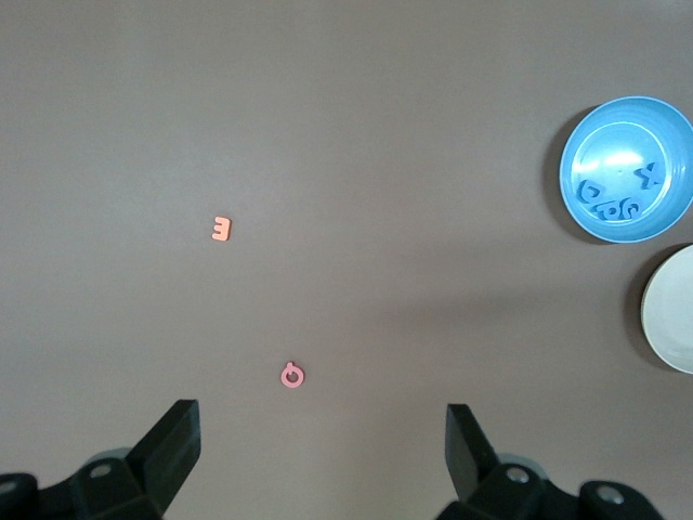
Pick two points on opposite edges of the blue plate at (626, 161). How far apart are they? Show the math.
Physical size ≈ 19.6 cm
Edge pixels: (626, 98), (626, 242)
Size in the image = 242 − 98 = 144 px
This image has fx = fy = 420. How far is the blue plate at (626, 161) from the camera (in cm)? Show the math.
Distance = focal length × physical size ÷ size in the image = 420 × 19.6 ÷ 144 = 57.2 cm
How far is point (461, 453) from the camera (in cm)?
12.7
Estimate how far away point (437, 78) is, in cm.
57.8
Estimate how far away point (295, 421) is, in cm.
63.3
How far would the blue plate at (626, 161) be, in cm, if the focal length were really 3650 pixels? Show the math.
Distance = focal length × physical size ÷ size in the image = 3650 × 19.6 ÷ 144 = 496.8 cm
